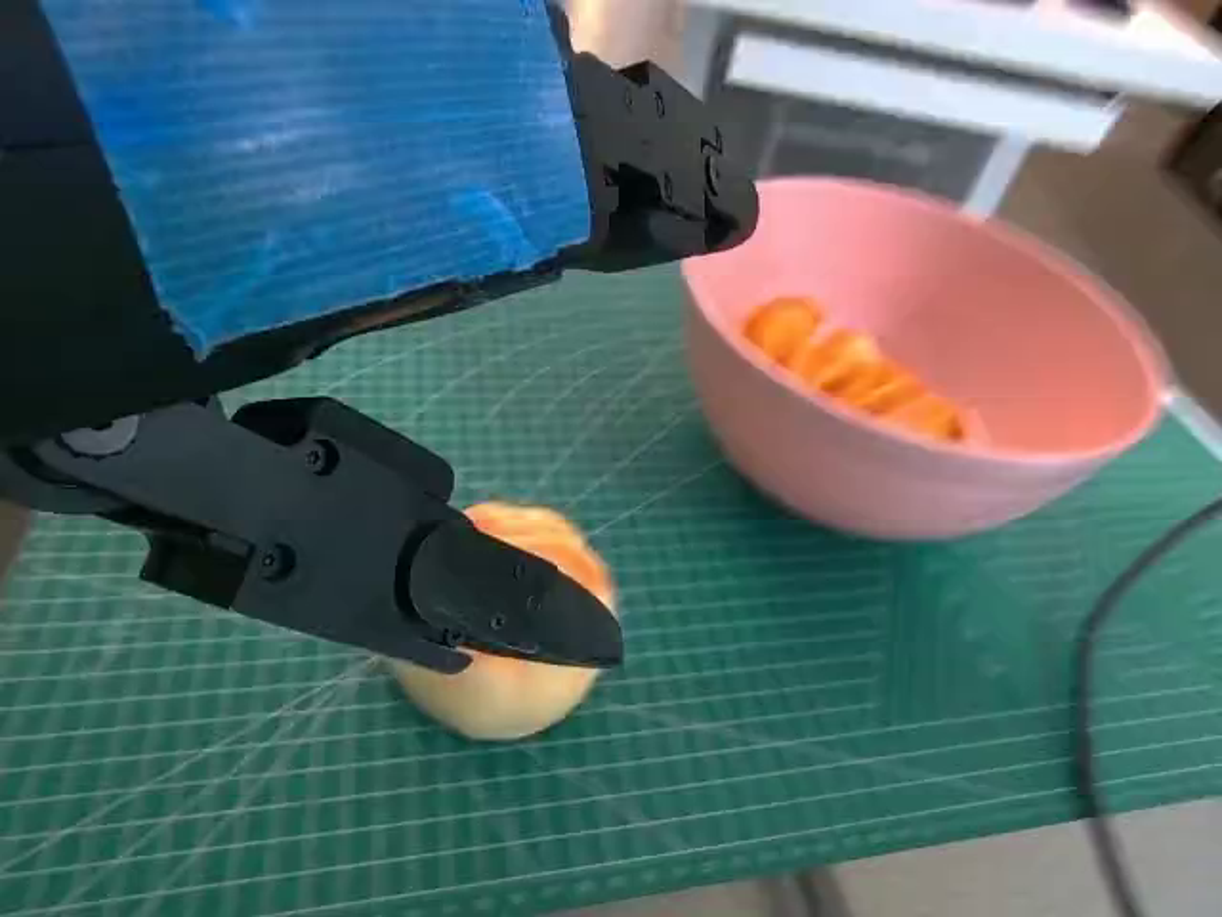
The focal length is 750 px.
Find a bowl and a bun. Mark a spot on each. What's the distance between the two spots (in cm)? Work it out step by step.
Bowl: pixel (953, 469), depth ≈ 22.5 cm
Bun: pixel (508, 698), depth ≈ 20.5 cm
Gap across the image ≈ 14.6 cm
Depth gap = 22.5 - 20.5 = 2.0 cm
Distance = √(gap across the image² + depth gap²) = √(14.6² + 2.0²) = 14.7 cm
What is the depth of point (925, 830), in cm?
24.0
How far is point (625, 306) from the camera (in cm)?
42.7
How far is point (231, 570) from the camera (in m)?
0.077
